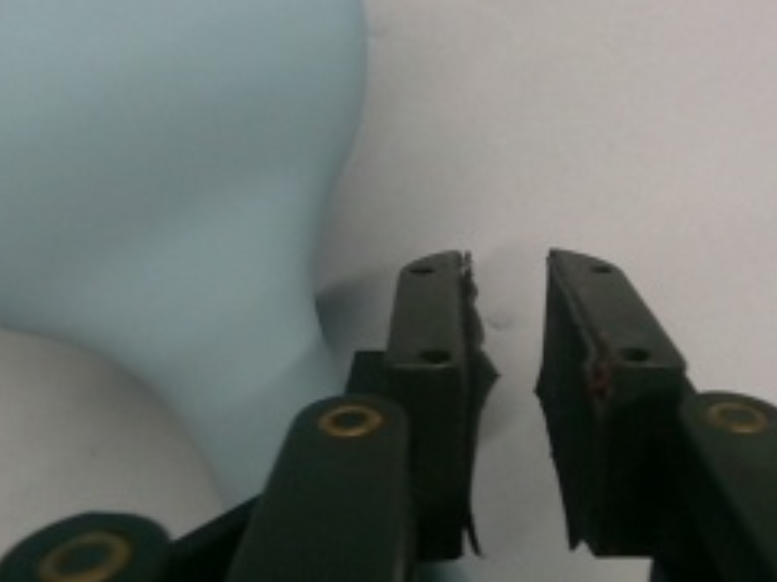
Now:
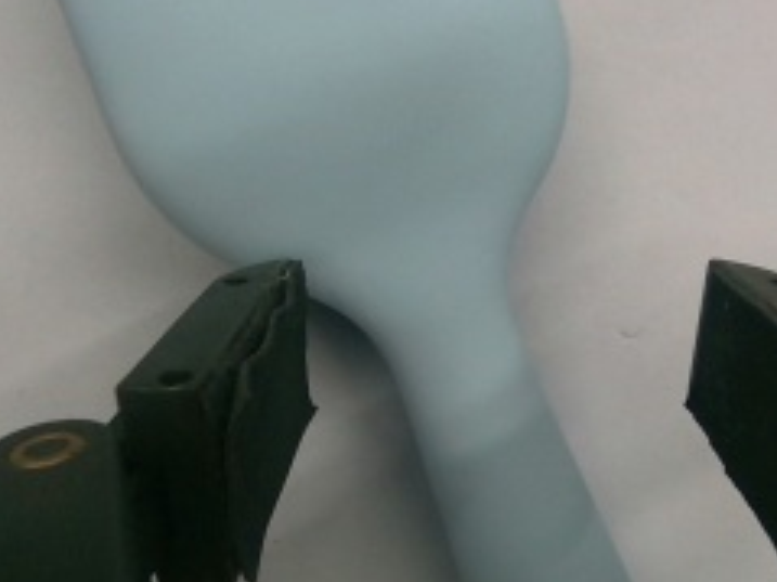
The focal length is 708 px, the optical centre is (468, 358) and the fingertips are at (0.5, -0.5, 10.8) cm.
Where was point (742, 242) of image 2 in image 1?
[633, 217]
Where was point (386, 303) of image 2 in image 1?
[142, 330]
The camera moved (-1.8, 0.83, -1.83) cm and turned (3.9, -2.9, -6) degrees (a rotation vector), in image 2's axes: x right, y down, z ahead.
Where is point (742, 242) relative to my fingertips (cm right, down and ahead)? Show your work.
Same point in image 1: (633, 217)
Lens distortion: small
Corrected for the turn = (633, 217) rotated by (-3.9, 2.9, 6) degrees = (681, 285)
Disparity in x = 681 - 742 = -61 px
Pixels from centre = 681 - 468 = 213 px
Depth = (focal length * move right - pixels from centre * move ahead) / disparity = (708 * (-1.8) - 213 * (-1.83)) / (-61) = (-1274.4 - (-389.79)) / (-61) = -884.61 / (-61) = 14.5 cm
Right of the camera = (x - centre x) * depth / focal length = (742 - 468) * 14.5 / 708 = 5.6 cm
Down from the camera = (y - centre y) * depth / focal length = (242 - 358) * 14.5 / 708 = -2.4 cm
Offset = (right, down, depth) - fingertips = (5.6, -2.4, 14.5) - (0.5, -0.5, 10.8) = (5.1, -1.9, 3.7) cm
Between the fingers? no
